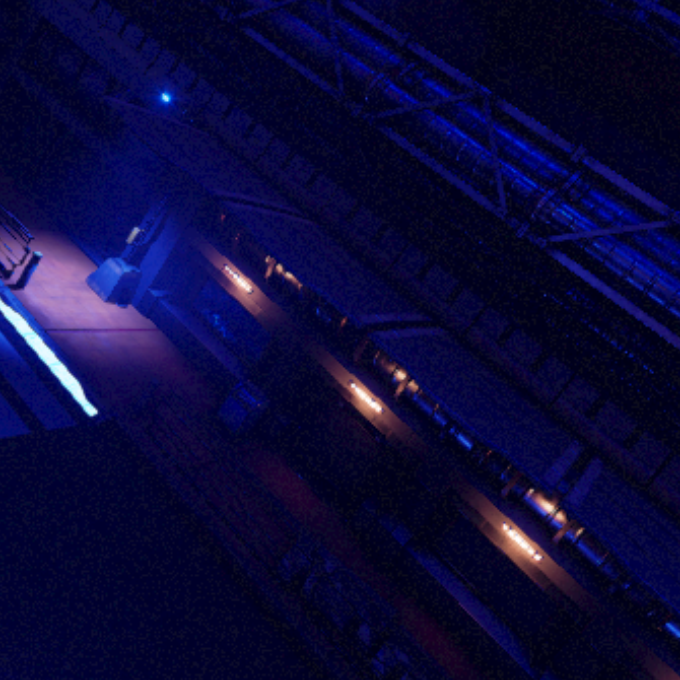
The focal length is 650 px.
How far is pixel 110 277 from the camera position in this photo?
19580 millimetres

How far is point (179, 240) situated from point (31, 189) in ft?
22.5

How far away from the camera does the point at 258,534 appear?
49.0ft

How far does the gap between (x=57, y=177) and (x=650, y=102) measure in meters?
22.0

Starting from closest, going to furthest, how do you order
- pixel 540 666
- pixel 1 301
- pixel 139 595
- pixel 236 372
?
1. pixel 139 595
2. pixel 540 666
3. pixel 1 301
4. pixel 236 372

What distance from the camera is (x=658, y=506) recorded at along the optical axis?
512 inches

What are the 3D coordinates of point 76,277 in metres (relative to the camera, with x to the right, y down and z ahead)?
(-7.47, -1.94, 19.84)

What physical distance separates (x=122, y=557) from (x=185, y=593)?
1311mm

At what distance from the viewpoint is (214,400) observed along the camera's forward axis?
18453 mm

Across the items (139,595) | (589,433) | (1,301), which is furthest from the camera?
(1,301)

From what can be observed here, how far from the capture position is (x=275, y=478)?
1703 cm

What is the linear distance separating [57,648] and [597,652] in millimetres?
10877

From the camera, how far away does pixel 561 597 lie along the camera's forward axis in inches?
572

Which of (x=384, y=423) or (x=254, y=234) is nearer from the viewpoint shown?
(x=254, y=234)

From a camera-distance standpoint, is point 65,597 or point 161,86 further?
point 161,86

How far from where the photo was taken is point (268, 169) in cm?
1793

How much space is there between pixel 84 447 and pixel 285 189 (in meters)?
7.96

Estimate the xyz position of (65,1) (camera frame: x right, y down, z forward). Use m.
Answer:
(-8.85, -11.20, 21.64)

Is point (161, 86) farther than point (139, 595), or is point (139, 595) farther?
point (161, 86)

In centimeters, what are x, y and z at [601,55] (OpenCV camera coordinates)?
(1069, -1162, 2436)

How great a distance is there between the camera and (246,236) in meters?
18.7

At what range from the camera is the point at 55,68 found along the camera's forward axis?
2234 cm

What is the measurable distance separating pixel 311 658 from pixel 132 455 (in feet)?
18.6
